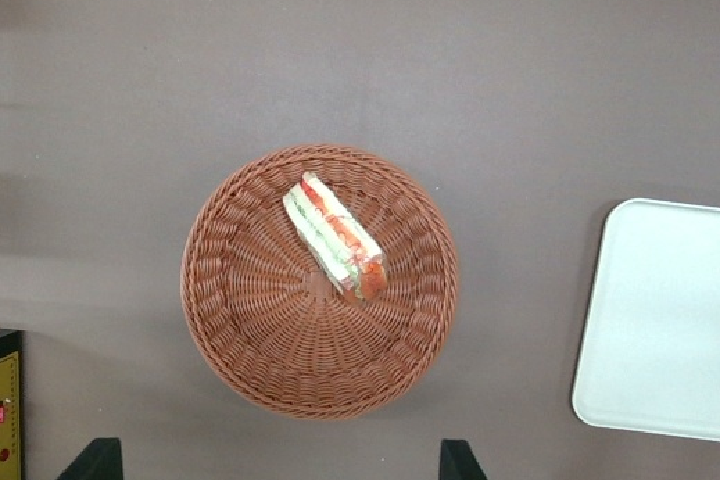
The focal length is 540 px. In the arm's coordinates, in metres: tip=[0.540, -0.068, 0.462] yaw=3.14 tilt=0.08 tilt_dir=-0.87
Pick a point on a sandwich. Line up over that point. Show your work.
Sandwich: at (335, 235)
Where the gripper would land: (333, 277)
Error right in the picture: about 0.005 m
Error up in the picture: about 0.053 m
Picture right, in the arm's axes = (cos(yaw), sin(yaw)) = (cos(3.14), sin(3.14)) = (-1.000, 0.002)
Picture up, in the arm's axes = (-sin(yaw), cos(yaw)) = (-0.002, -1.000)
Move = error right * picture right + error up * picture up = 0.005 * (-1.000, 0.002) + 0.053 * (-0.002, -1.000) = (-0.005, -0.053) m
New position = tip + move = (0.540, -0.068) + (-0.005, -0.053) = (0.535, -0.121) m
Length of the move = sqrt((-0.005)^2 + (-0.053)^2) = 0.053 m
Already lined up (within 0.02 m)? 0.053 >= 0.02, so no
